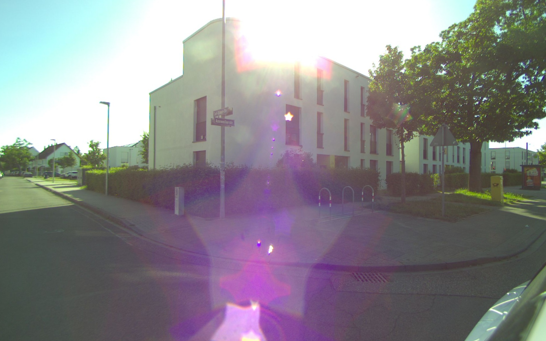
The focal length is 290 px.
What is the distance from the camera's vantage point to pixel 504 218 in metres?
9.43

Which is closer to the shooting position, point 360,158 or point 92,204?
point 92,204

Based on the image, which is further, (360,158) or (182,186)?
(360,158)

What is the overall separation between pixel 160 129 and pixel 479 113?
70.3 feet

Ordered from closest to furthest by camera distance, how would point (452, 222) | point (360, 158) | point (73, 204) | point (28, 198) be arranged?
point (452, 222), point (73, 204), point (28, 198), point (360, 158)

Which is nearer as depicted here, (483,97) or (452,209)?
(452,209)

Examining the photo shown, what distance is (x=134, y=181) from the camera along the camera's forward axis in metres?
14.1

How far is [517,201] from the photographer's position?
14.5 m

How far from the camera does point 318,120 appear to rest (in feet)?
62.7

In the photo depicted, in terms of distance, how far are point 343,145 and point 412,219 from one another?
1282 cm

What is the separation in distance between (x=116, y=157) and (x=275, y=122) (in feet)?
188

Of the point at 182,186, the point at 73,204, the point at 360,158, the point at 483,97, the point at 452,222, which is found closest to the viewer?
the point at 452,222

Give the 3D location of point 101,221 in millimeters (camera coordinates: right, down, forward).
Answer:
(-5245, 1505, 8700)

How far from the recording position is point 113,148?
63.2 m

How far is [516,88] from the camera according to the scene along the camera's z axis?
1808 cm

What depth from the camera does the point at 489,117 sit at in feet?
58.2

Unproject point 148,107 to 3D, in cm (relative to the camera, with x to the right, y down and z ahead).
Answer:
(-927, -452, 2119)

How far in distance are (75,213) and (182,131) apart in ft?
26.5

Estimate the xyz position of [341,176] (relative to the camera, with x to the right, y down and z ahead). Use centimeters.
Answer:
(319, 29, 1347)

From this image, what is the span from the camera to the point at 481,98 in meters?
17.6

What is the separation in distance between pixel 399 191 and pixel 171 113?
49.0ft

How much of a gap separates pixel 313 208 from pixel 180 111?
11.1 m

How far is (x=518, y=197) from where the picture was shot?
16.0 metres
